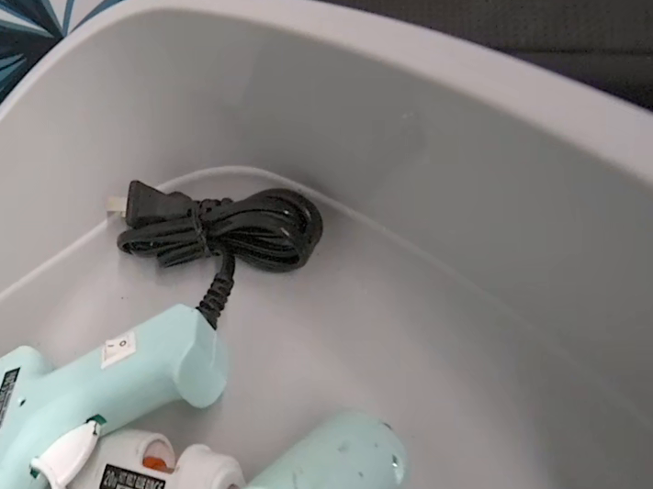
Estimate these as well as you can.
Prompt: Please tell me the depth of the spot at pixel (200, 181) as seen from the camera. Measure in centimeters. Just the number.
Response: 26.9

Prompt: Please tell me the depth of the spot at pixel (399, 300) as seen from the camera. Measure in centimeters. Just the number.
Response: 21.7

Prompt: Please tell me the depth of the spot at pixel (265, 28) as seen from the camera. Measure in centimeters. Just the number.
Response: 18.1

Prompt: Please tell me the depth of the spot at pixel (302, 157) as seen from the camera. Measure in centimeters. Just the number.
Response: 23.3

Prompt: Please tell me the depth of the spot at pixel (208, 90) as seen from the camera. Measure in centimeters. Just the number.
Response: 23.1

